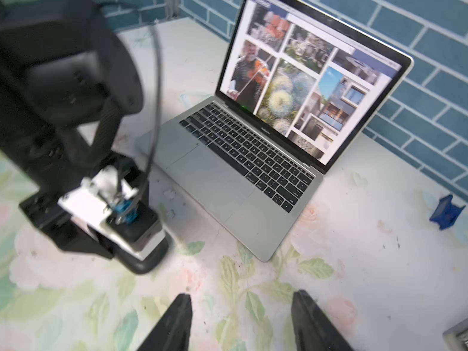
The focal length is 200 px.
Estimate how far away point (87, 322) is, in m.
0.235
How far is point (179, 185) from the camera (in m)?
0.349
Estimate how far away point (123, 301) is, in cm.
25.1
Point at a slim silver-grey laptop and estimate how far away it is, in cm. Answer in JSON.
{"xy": [248, 150], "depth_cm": 41.5}
